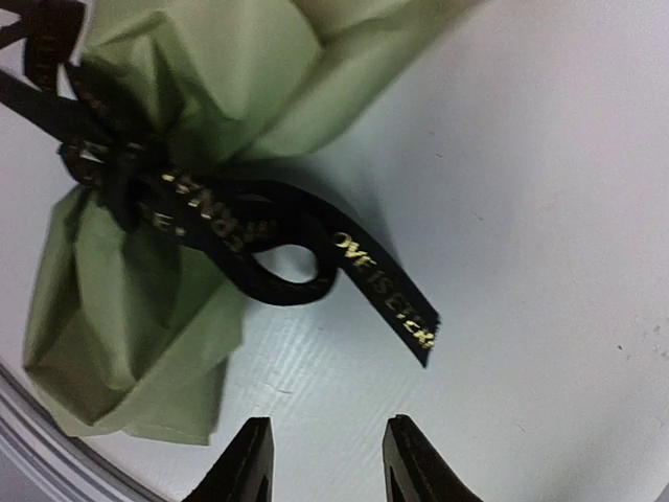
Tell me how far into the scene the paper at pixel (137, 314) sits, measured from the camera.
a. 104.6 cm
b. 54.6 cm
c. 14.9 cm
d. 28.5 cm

c

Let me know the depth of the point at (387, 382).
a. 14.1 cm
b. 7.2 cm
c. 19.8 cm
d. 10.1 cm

c

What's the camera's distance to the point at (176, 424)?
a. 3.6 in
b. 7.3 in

b

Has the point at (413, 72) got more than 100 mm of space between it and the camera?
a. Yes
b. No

a

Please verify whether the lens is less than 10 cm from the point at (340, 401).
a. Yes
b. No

b

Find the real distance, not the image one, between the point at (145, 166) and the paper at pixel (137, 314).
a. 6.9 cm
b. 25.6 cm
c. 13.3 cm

a

